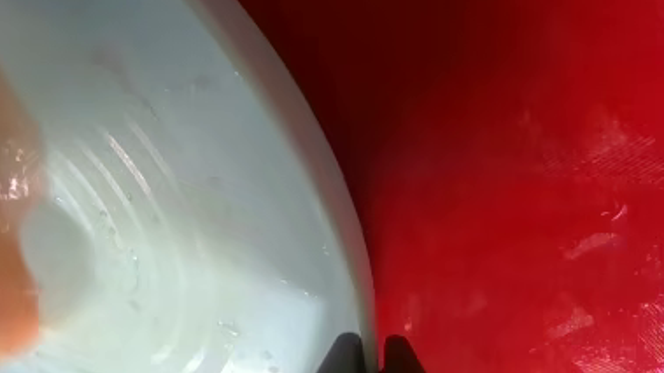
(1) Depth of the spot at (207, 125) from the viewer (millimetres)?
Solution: 99 mm
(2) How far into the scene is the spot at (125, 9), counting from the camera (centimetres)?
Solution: 9.3 cm
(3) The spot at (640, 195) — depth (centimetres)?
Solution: 8.0 cm
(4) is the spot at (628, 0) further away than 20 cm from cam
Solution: no
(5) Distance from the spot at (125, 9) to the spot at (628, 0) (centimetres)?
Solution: 7.5 cm
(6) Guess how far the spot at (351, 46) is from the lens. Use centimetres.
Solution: 8.5 cm
